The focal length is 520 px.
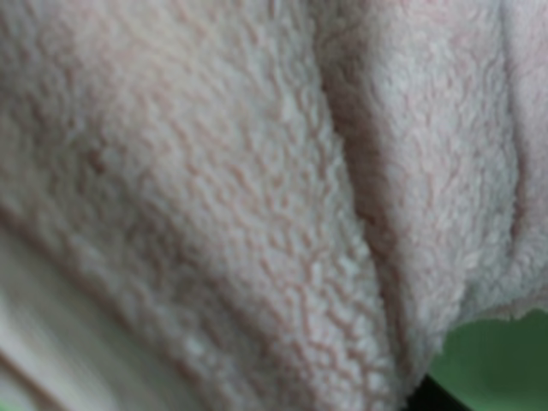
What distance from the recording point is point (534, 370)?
200 mm
